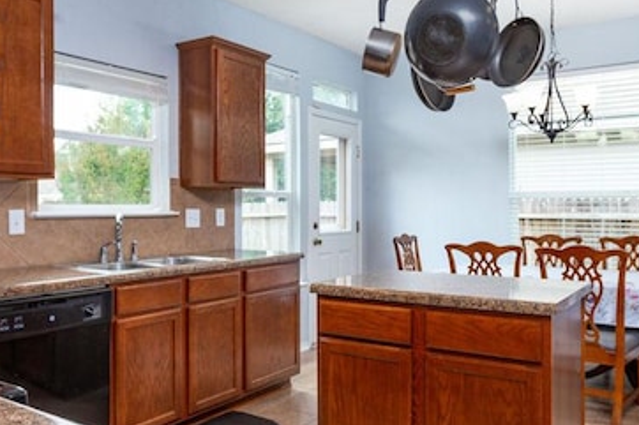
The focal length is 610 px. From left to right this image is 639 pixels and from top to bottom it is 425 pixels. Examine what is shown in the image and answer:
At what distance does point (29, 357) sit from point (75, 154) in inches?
54.3

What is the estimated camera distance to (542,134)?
514 centimetres

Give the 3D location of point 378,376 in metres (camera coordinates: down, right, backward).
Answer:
(0.62, 0.22, -2.27)

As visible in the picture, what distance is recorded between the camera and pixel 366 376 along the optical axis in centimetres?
230

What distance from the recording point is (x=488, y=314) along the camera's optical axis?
2041 mm

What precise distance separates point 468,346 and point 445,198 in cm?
363

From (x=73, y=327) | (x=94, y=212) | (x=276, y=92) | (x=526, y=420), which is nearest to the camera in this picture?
(x=526, y=420)

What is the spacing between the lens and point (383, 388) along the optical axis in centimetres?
226

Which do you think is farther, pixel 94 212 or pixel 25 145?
pixel 94 212

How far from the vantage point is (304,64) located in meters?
5.17

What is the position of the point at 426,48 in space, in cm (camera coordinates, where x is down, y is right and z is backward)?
(-62, 40, -237)

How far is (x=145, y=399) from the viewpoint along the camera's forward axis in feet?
9.83

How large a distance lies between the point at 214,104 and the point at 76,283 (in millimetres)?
1595

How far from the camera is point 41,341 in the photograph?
255 cm

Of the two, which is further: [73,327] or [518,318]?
[73,327]

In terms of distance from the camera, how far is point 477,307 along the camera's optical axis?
2051mm

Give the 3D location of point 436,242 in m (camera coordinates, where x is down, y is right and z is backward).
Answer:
(0.28, 1.08, -5.64)

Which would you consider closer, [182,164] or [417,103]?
[182,164]

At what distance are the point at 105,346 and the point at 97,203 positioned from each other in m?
1.09

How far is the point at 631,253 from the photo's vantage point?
448cm

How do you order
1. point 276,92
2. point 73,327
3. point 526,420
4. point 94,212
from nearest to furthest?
1. point 526,420
2. point 73,327
3. point 94,212
4. point 276,92

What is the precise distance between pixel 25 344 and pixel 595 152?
14.2 ft

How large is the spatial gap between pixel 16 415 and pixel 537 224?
484cm
